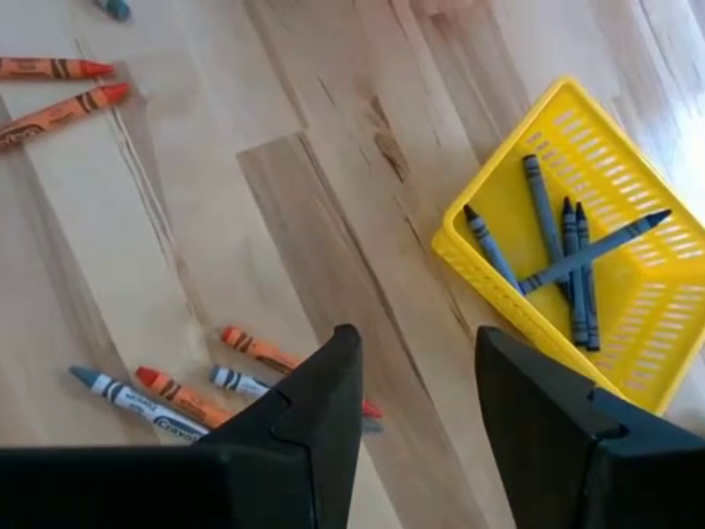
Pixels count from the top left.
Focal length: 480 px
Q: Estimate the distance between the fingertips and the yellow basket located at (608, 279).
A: 23.9 centimeters
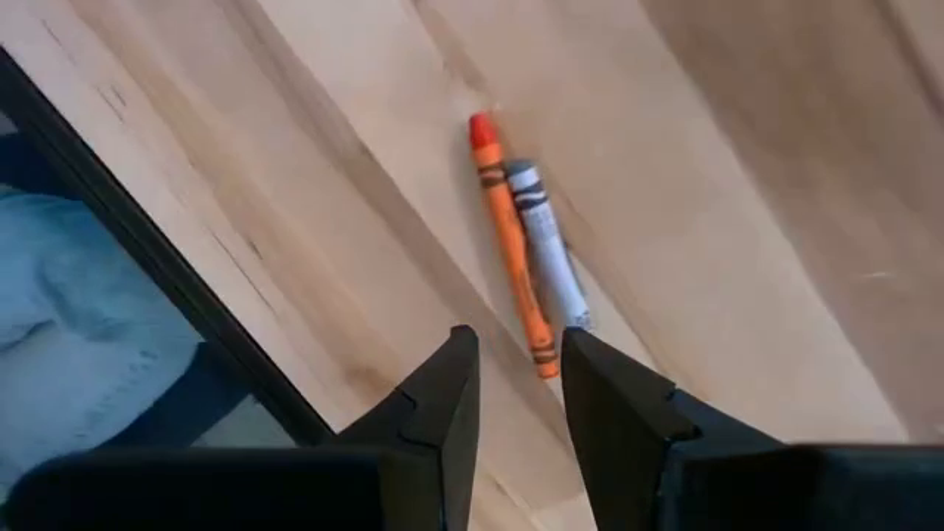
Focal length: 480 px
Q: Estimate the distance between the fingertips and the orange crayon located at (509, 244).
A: 4.7 centimeters
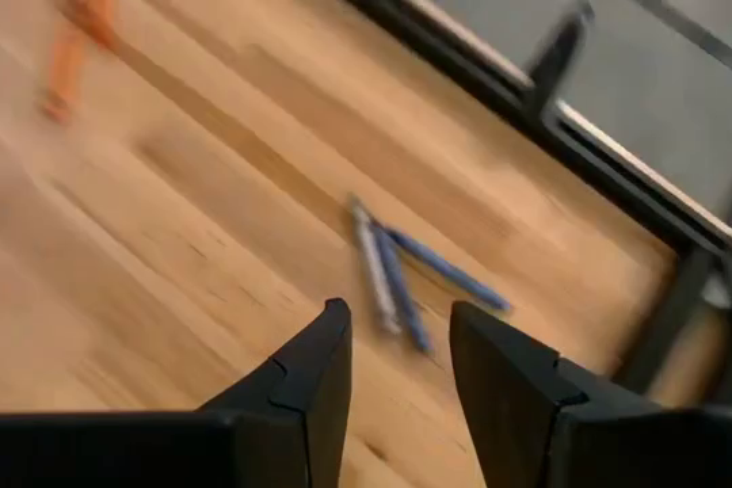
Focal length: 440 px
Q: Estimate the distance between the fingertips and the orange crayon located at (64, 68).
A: 30.8 centimeters
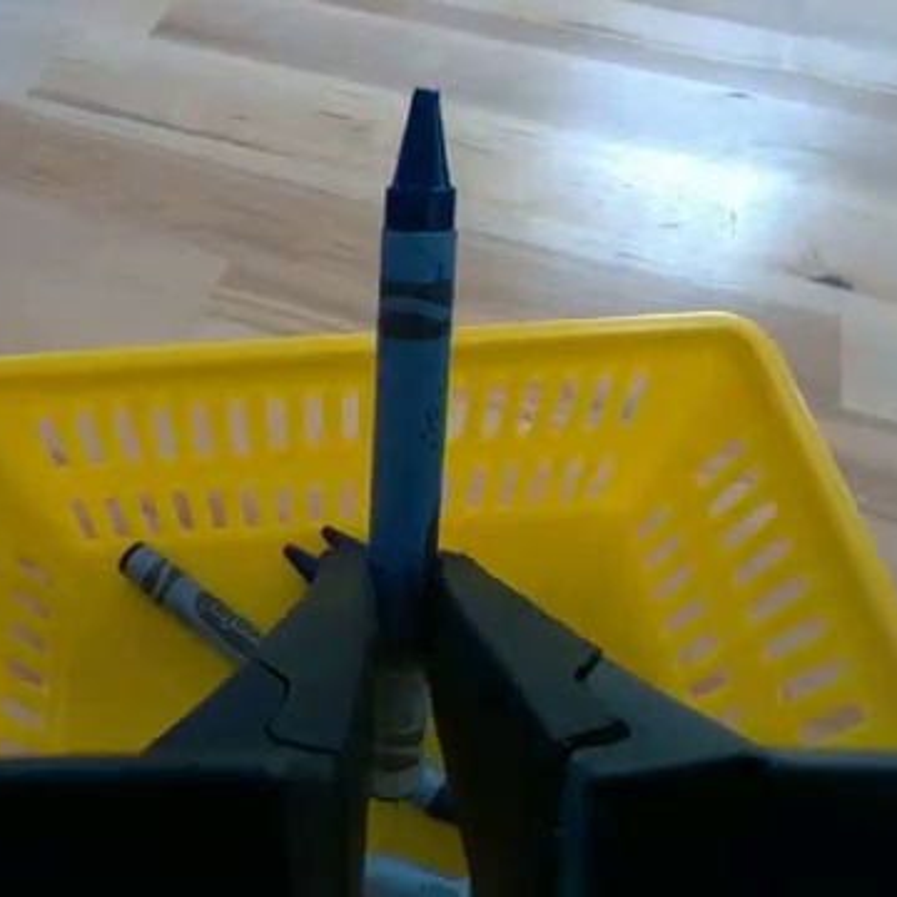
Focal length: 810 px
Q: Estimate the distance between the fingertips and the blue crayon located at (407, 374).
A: 3.2 centimeters
